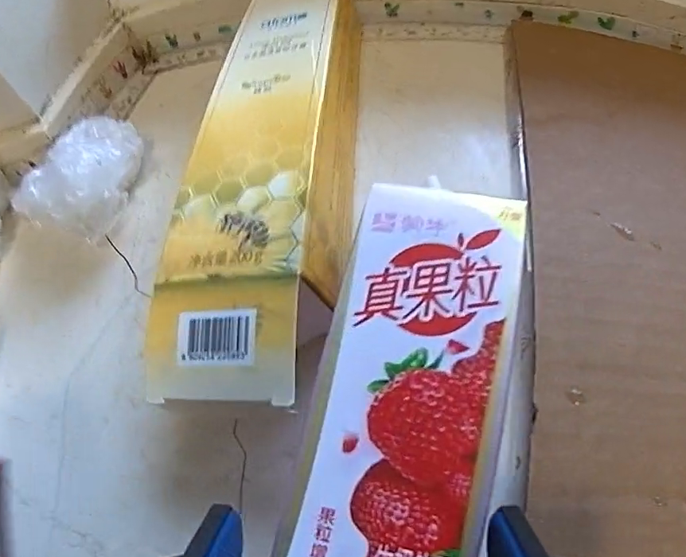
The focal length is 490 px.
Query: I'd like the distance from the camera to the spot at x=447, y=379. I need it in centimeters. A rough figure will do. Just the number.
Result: 12
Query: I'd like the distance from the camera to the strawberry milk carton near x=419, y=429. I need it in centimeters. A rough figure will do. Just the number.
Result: 11
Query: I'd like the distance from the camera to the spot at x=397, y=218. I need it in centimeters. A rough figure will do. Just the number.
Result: 15
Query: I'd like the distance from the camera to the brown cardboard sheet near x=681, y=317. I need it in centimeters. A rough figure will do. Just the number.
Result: 14
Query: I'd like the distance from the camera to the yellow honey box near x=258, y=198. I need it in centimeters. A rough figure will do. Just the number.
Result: 16
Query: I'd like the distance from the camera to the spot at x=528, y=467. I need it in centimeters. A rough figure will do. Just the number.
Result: 13
